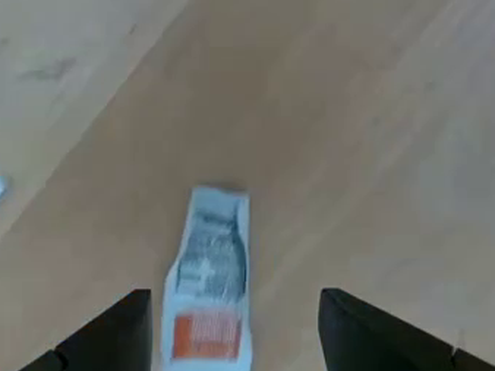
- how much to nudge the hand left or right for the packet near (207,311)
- 0.5 centimeters to the left, approximately.
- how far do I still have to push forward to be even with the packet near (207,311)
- 2.5 centimeters from the fingertips.
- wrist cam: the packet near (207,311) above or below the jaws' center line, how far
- About 1.7 centimeters down.
